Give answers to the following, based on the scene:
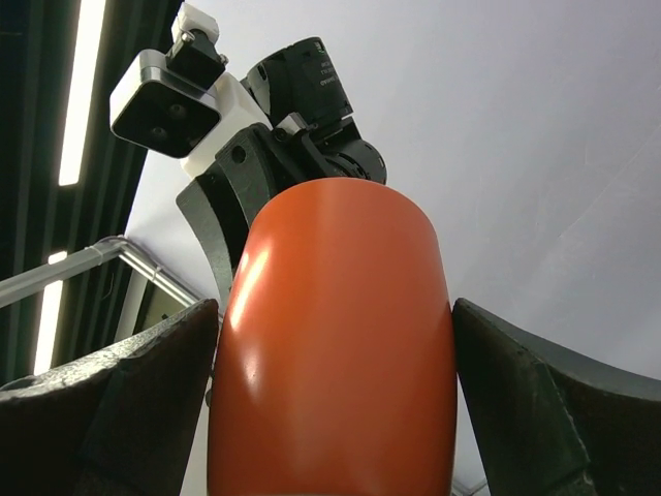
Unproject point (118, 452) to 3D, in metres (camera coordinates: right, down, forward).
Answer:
(-0.043, 0.040, 0.080)

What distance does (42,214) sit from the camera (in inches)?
77.07

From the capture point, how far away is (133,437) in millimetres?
86

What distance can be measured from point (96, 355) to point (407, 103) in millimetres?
569

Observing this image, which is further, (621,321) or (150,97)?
(621,321)

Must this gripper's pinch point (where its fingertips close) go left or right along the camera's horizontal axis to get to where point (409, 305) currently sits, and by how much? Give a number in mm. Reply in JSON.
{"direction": "right", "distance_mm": 22}

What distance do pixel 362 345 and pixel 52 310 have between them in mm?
2922

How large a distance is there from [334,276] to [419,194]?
1.772 feet

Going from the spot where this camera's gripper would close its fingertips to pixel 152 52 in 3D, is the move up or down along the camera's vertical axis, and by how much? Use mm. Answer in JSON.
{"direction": "up", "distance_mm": 112}

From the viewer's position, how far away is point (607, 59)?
1.565 feet

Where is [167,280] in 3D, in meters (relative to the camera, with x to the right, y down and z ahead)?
(-0.360, 0.061, 0.871)

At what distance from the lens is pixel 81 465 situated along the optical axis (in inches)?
2.72

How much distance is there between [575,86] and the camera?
0.499 metres

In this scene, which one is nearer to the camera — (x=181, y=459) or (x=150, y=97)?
(x=181, y=459)

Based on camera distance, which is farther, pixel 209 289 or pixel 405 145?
pixel 209 289

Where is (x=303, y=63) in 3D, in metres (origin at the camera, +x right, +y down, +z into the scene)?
(-0.019, -0.116, 0.247)

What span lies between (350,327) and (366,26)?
1.878 feet

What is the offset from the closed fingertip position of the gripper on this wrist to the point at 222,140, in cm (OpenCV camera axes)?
(-5.7, -7.8, 6.2)

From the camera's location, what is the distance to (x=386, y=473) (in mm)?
89

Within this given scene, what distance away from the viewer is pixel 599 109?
19.59 inches

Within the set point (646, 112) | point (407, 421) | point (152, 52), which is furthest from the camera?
point (646, 112)

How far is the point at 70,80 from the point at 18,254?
0.924 metres

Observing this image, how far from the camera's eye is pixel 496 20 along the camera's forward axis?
504mm

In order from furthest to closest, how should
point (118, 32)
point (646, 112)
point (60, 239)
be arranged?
point (60, 239) → point (118, 32) → point (646, 112)

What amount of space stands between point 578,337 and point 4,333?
9.233 feet

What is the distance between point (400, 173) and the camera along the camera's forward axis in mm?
624

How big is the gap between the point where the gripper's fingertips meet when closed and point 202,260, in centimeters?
74.5
